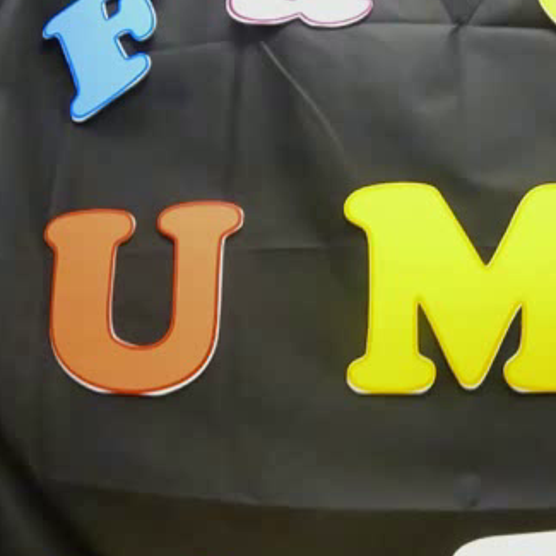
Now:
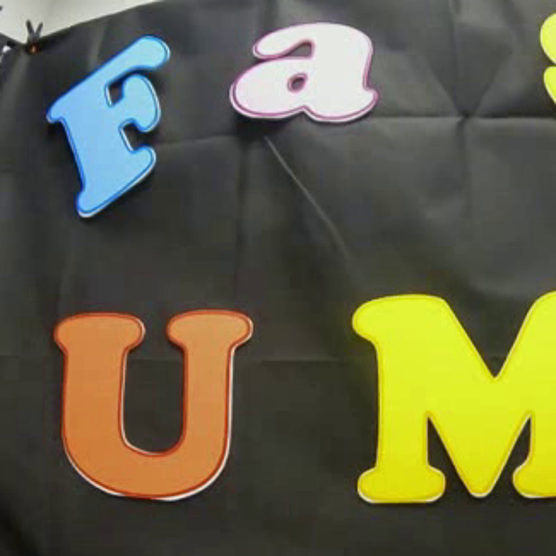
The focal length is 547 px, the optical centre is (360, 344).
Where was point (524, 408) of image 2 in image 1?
[515, 297]
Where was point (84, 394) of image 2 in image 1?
[73, 289]
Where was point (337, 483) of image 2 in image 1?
[326, 372]
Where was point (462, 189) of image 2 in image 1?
[456, 89]
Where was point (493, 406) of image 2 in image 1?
[484, 294]
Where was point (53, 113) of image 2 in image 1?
[49, 30]
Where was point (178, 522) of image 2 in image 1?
[164, 419]
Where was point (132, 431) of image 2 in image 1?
[120, 324]
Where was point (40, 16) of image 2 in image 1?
out of view
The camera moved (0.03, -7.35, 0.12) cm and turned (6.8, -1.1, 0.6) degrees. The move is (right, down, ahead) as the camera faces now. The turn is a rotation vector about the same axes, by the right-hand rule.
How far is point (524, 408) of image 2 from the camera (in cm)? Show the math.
In image 1: (515, 297)
Lens distortion: too large to triangulate
Depth ~ 63.4 cm
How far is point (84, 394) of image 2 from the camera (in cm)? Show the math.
In image 1: (73, 289)
Lens distortion: too large to triangulate
Depth ~ 67.6 cm
